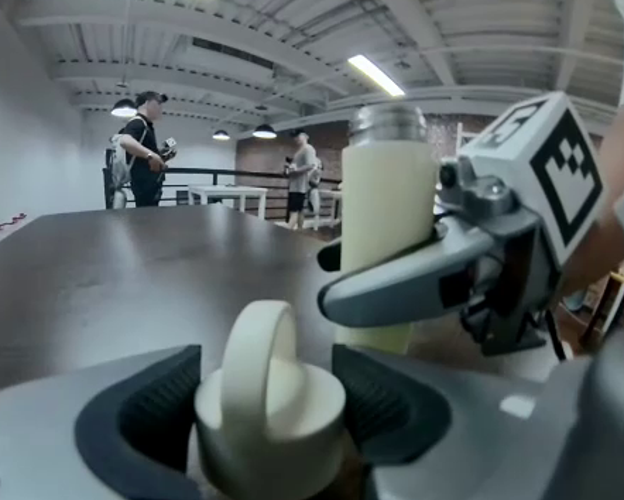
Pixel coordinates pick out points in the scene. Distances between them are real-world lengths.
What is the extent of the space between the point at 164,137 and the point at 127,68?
2.153 metres

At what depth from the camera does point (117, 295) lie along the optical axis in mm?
188

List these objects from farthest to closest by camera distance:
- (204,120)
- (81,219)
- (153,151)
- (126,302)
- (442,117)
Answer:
(204,120) → (442,117) → (153,151) → (81,219) → (126,302)

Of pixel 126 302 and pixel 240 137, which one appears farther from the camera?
pixel 240 137

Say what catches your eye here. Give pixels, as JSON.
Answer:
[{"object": "lid", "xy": [271, 390]}]

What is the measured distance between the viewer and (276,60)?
2397mm

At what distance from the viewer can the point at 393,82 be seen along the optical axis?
7.864 feet

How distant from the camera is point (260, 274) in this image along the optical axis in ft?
1.019

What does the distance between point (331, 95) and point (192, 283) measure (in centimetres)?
492.6

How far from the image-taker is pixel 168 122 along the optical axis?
405.7 centimetres

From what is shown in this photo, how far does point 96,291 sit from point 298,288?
27.0 centimetres

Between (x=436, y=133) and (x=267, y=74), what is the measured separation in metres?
2.962

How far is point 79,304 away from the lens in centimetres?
14.8

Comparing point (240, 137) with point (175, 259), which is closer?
point (175, 259)

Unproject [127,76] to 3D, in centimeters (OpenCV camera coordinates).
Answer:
(-298.2, -308.0, 214.9)

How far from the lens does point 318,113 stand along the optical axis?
14.690ft

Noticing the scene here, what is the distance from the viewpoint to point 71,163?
2.685m

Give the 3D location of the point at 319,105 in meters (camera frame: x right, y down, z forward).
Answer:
(0.288, -3.126, 4.161)
